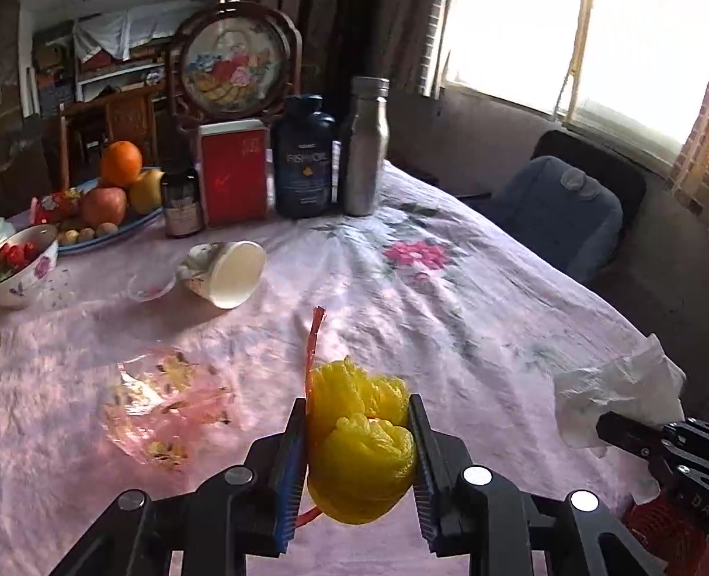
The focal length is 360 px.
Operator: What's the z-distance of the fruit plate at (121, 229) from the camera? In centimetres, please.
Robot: 44.2 cm from the camera.
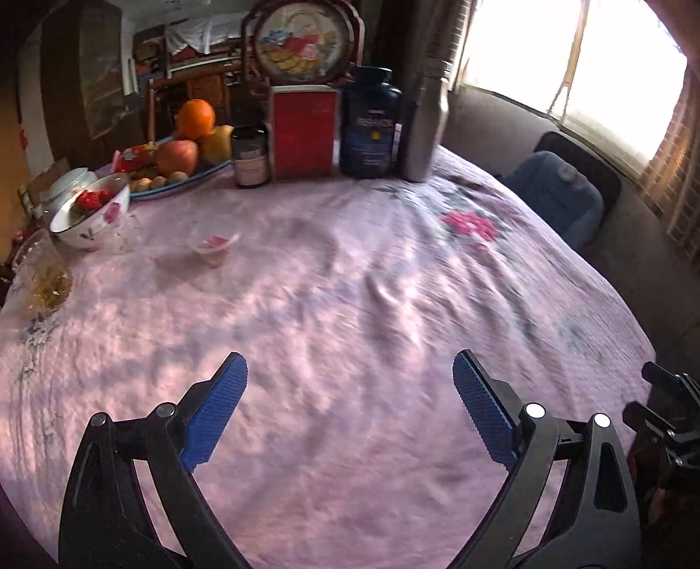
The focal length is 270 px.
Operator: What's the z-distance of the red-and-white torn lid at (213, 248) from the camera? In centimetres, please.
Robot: 25.2 cm from the camera.
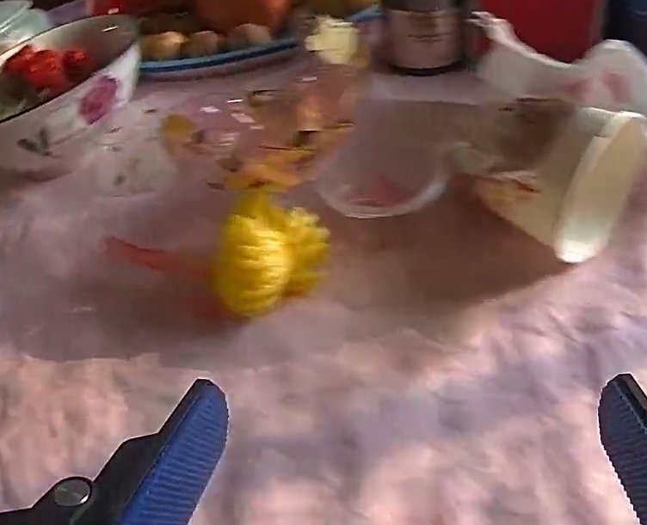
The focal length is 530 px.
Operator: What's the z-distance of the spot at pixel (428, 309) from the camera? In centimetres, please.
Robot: 20.6 cm from the camera.
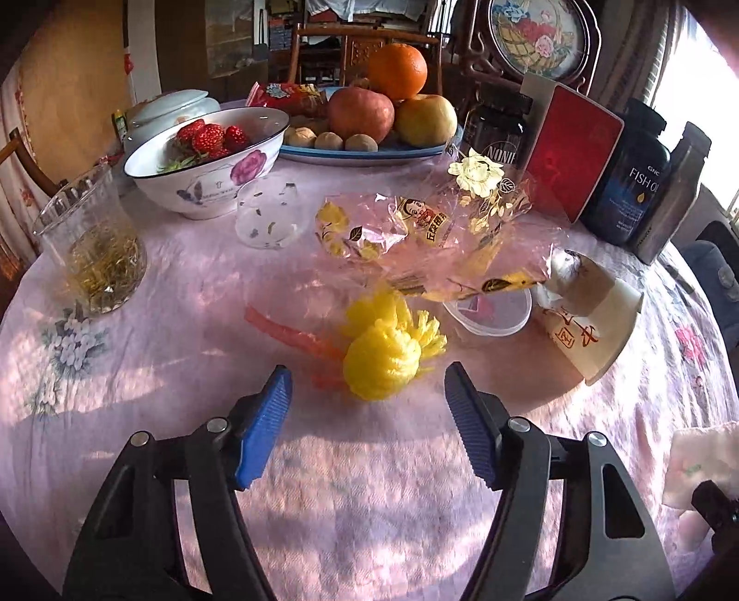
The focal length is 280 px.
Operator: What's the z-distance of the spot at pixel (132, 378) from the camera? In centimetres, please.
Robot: 11.4 cm from the camera.
